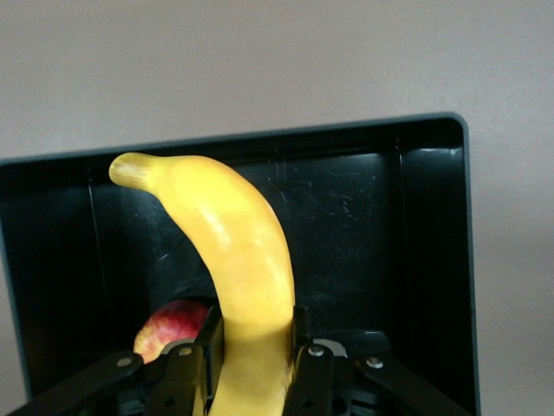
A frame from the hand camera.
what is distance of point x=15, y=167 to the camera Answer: 226 mm.
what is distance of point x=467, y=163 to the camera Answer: 222 mm.
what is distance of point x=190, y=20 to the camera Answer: 307 mm.
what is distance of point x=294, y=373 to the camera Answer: 111 mm.
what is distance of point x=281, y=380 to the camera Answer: 146 mm.
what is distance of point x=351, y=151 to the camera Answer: 311 mm.
